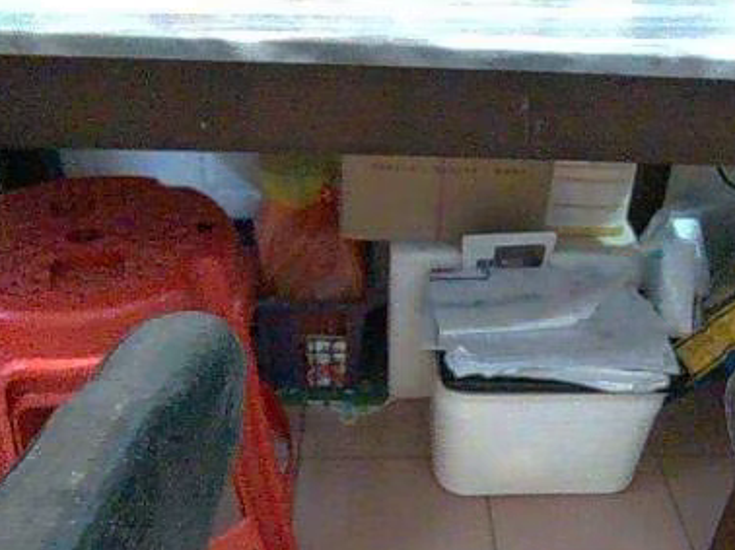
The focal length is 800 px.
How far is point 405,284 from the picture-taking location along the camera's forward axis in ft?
3.83

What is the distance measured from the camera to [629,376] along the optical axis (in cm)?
97.5

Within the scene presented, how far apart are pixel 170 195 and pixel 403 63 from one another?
44.1cm

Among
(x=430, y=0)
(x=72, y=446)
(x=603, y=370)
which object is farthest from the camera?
(x=603, y=370)

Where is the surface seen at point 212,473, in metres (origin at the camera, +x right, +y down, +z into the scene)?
(-0.018, 0.023, 0.092)

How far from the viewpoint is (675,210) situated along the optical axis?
3.962 feet

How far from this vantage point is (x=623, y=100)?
575mm

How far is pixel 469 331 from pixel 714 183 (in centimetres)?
54.4

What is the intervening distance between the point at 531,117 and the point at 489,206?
56.0 centimetres

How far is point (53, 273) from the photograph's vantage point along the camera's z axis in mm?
784

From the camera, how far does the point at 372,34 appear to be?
0.55 m

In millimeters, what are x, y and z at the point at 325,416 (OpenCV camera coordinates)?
(-65, 229, 1279)

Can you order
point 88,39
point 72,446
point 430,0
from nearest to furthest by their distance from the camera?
point 72,446
point 88,39
point 430,0

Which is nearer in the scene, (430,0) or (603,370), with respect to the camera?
(430,0)

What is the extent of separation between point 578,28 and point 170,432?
57.8 centimetres

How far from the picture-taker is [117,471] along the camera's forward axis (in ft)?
0.23

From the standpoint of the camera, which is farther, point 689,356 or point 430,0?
point 689,356

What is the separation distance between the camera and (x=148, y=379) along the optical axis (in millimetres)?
82

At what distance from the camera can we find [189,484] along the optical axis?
0.08 meters

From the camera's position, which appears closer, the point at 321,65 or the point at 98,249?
the point at 321,65

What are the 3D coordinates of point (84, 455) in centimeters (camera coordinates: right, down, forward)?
(-2.4, 1.6, 7.0)

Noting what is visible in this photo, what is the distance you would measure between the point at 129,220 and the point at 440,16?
1.392ft

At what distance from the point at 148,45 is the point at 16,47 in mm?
85
